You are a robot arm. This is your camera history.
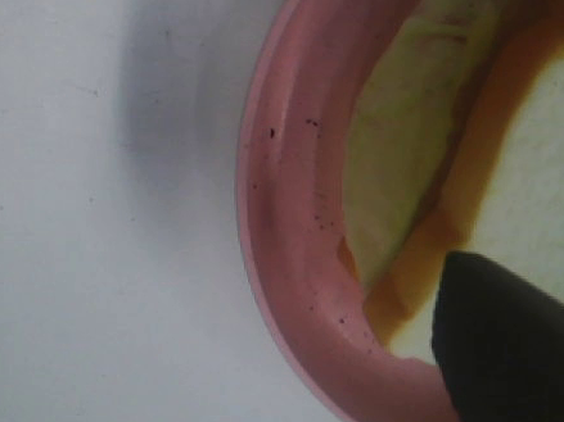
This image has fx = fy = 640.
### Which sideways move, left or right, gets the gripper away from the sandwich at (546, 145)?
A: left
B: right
A: left

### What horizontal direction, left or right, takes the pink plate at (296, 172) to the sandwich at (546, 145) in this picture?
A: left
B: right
B: right

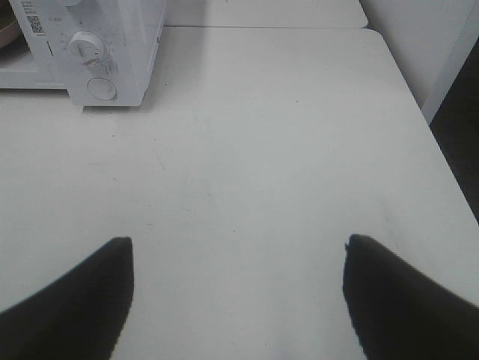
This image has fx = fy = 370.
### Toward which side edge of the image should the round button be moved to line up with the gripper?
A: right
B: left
A: right

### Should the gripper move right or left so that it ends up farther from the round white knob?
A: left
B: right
B: right

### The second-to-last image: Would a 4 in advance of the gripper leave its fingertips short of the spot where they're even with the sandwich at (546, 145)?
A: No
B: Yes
A: No

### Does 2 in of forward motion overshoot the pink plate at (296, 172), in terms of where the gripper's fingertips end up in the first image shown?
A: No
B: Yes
A: No

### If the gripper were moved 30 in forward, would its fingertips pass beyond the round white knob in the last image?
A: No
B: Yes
B: Yes

